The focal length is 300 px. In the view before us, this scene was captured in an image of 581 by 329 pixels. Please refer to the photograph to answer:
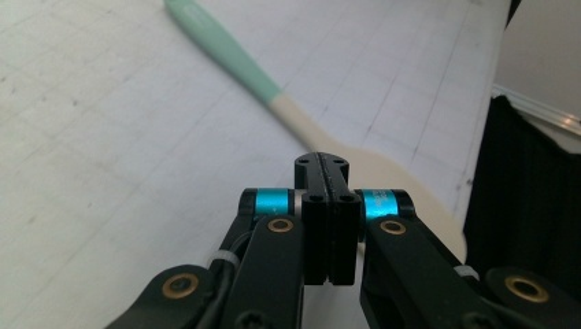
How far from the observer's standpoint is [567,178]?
0.768ft

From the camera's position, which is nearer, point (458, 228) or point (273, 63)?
point (458, 228)

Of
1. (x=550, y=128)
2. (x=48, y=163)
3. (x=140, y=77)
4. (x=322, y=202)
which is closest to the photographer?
(x=322, y=202)

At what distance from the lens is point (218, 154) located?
0.131 metres

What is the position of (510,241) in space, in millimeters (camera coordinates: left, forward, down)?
(-153, 206, 54)

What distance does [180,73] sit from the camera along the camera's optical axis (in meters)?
0.154

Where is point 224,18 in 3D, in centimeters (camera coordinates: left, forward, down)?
(4.1, 18.2, -9.0)

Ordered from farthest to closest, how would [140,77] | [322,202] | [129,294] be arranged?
[140,77]
[129,294]
[322,202]

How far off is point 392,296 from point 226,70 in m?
0.138

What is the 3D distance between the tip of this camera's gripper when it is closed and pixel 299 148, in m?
0.028

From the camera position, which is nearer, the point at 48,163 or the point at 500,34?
the point at 48,163

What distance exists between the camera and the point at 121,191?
11.8 centimetres

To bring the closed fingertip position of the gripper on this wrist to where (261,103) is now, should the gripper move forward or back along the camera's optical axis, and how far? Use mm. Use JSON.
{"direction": "forward", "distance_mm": 35}

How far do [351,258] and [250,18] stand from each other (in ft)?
0.533

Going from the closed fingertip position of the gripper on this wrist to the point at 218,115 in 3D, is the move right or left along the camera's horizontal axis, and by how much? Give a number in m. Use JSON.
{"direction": "left", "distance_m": 0.044}

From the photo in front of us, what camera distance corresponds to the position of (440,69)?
0.173 meters

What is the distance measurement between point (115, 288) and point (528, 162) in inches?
11.54

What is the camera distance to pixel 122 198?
0.382 ft

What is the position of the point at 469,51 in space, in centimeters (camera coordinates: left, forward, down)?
(-11.2, 18.4, -7.1)

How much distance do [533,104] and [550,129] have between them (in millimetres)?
106

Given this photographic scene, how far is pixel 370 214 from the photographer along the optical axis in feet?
0.247

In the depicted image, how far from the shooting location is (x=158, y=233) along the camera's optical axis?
110 mm

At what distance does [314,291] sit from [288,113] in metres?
0.082

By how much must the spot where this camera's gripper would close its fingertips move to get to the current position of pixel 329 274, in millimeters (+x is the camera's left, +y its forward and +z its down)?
(-1, -34, 22)

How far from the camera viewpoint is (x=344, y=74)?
16.4cm

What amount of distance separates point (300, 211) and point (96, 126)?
0.109 metres

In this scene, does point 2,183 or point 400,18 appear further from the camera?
point 400,18
